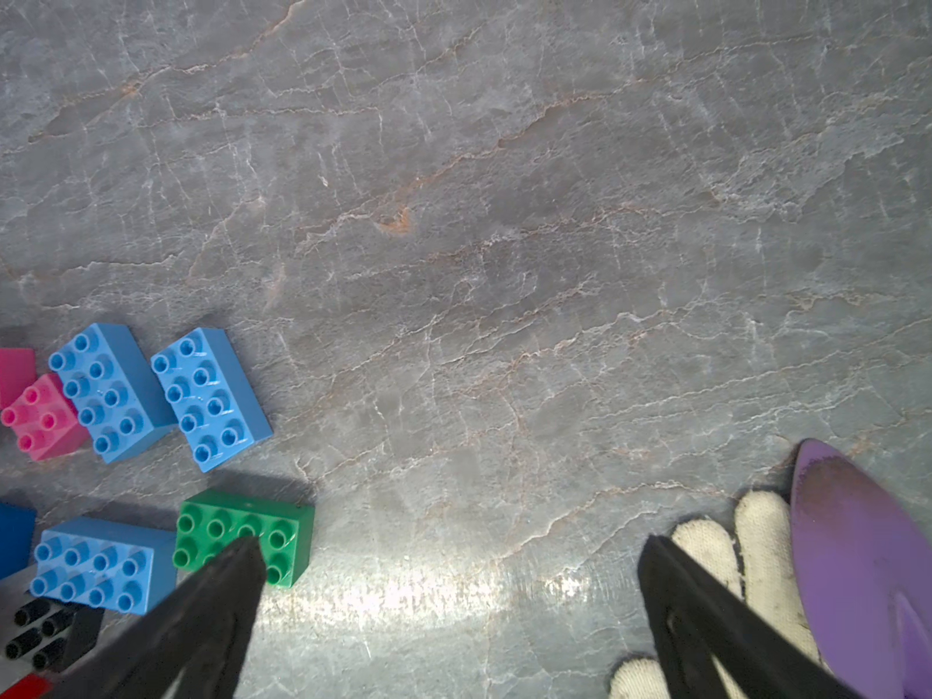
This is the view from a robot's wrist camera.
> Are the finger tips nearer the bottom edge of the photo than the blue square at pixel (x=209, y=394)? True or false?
True.
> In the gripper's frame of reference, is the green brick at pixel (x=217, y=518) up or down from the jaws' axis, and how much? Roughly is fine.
Down: 75 mm.
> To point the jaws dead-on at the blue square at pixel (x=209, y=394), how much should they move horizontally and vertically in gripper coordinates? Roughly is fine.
Left: 125 mm and down: 26 mm.
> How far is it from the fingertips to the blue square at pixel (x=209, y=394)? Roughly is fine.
166 mm.
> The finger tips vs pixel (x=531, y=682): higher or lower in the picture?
Higher.
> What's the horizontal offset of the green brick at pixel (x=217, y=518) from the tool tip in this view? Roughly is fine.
Left: 117 mm.
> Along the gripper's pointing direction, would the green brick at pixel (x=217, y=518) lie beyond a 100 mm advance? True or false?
False.
